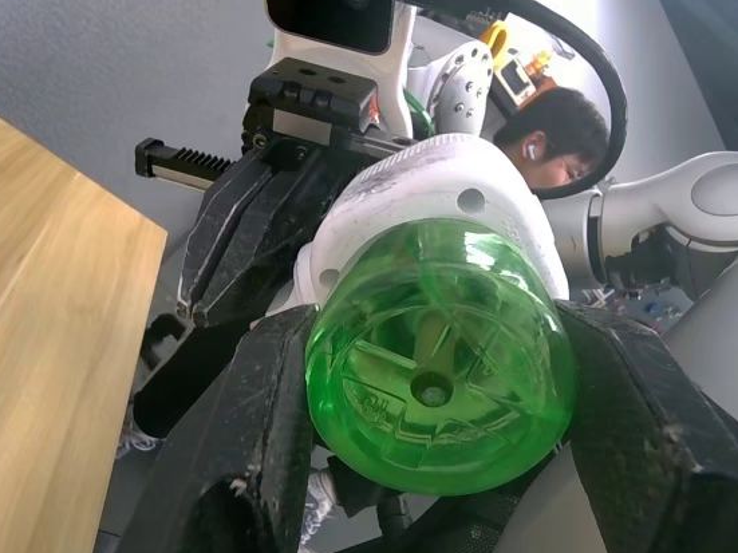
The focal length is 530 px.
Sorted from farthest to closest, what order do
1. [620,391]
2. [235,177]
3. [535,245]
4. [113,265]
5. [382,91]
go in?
[113,265] → [382,91] → [235,177] → [535,245] → [620,391]

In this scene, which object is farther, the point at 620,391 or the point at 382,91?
the point at 382,91

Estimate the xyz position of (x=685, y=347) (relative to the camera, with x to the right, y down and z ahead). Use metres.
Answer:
(0.148, 0.033, 0.243)

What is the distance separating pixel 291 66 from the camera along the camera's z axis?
0.546 feet

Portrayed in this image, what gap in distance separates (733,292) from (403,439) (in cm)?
22.7

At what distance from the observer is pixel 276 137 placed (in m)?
0.162

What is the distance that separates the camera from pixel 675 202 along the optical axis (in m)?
0.281

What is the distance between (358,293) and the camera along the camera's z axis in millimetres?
83

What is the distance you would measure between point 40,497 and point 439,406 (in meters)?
0.294

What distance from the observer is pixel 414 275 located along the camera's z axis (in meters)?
0.081

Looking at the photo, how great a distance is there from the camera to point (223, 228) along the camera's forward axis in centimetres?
12.4

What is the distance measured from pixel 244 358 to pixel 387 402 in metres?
0.026

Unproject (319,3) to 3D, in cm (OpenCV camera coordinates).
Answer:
(-1.4, -7.8, 15.1)

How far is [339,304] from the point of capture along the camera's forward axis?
0.084 metres

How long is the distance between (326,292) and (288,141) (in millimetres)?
63

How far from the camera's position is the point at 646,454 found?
0.063m

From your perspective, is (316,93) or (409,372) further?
(316,93)

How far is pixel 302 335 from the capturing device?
8.5 centimetres

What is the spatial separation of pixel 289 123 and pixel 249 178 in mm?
25

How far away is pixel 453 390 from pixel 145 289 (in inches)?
17.92

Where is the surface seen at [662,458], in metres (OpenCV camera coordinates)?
(0.034, 0.021, 0.060)

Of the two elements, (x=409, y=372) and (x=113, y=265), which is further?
(x=113, y=265)

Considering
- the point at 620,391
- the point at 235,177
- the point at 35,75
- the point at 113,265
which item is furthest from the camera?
the point at 35,75
